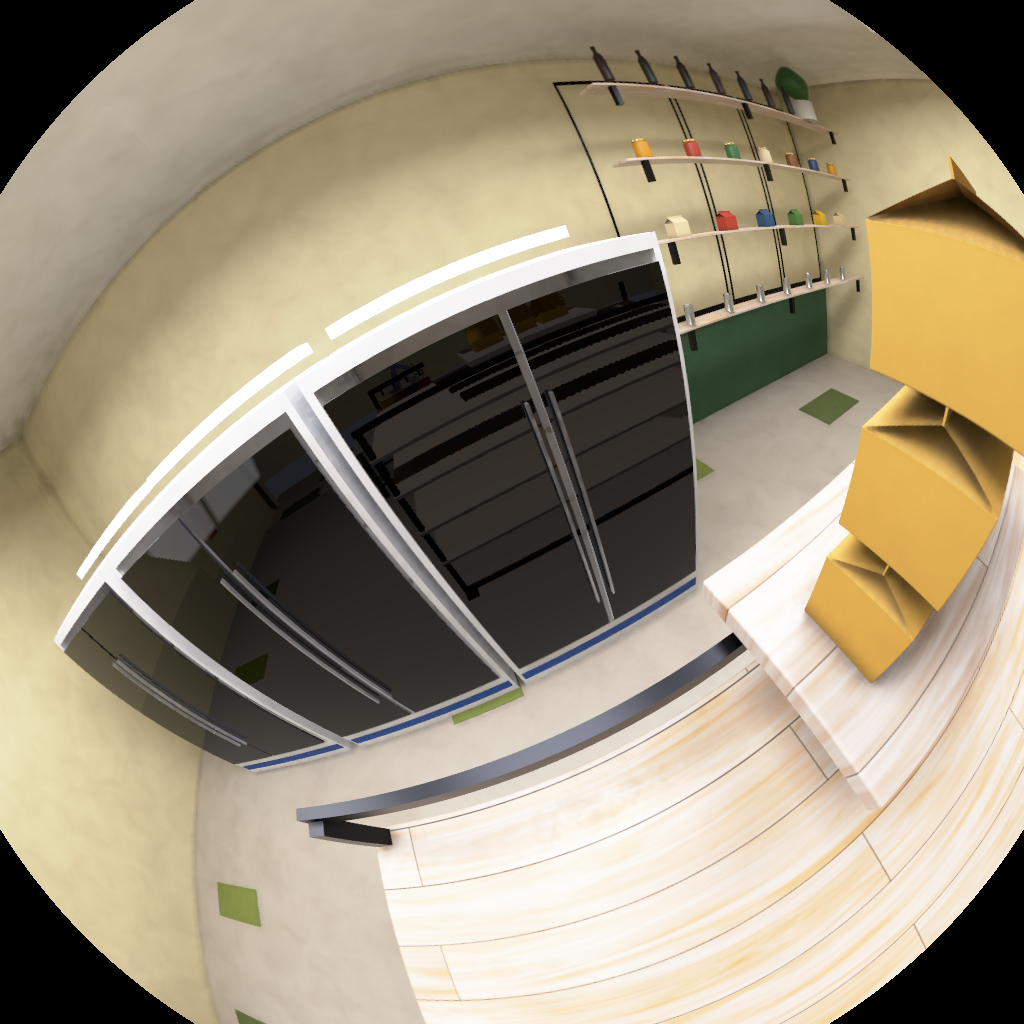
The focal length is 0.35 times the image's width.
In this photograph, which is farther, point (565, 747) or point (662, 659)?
point (662, 659)

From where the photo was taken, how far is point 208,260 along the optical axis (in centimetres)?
152.7

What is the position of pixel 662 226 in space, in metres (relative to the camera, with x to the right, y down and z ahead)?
(1.351, -2.563, 2.353)

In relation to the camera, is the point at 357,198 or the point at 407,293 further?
the point at 357,198

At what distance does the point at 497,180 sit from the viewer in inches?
74.63

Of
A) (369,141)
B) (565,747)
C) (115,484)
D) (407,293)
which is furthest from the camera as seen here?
(115,484)

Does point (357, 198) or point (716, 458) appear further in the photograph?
point (716, 458)

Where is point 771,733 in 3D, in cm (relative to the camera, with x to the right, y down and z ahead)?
(46.1, 39.4, 44.3)

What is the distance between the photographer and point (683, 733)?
0.523m

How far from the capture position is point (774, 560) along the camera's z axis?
0.418 m

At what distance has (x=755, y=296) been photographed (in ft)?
9.619

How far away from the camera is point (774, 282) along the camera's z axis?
288.7 centimetres

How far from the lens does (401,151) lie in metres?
1.580

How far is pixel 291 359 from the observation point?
131.5cm

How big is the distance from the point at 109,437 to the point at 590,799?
13.729 feet

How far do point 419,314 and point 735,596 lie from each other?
3.386 feet

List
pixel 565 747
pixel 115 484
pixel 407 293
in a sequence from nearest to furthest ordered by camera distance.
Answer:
pixel 565 747 < pixel 407 293 < pixel 115 484

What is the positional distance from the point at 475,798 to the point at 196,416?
3439 millimetres

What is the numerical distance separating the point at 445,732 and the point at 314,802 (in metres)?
1.299

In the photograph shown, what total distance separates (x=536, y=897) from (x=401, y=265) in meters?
3.095

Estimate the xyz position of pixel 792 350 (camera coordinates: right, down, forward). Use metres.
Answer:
(3.644, -2.098, 3.397)

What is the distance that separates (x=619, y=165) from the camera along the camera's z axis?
57.94 inches

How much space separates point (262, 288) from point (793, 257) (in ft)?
18.357
